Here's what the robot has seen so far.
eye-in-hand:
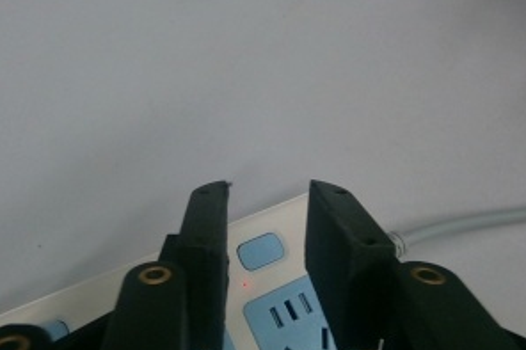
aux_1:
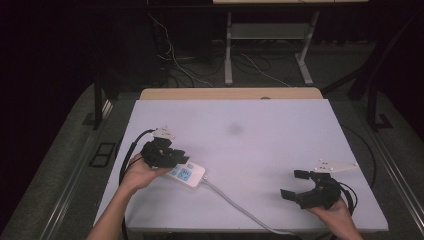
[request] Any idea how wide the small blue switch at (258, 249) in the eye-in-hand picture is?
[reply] 1 centimetre
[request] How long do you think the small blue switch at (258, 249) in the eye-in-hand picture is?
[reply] 2 centimetres
